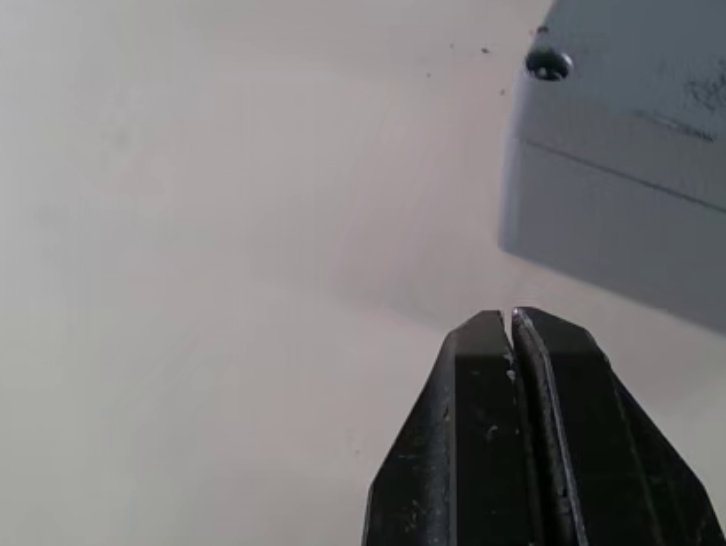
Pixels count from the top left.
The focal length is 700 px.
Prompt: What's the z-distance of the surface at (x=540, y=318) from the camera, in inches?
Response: 3.6 in or so.

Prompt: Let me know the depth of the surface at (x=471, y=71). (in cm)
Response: The surface at (x=471, y=71) sits about 19.2 cm away.

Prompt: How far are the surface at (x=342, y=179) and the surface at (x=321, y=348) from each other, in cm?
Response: Estimated: 4.6 cm.

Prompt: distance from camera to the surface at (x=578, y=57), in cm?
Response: The camera is 11.9 cm from the surface at (x=578, y=57).

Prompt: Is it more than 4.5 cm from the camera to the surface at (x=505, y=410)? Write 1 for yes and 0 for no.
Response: 1

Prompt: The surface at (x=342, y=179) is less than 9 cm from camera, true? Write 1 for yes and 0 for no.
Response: 0

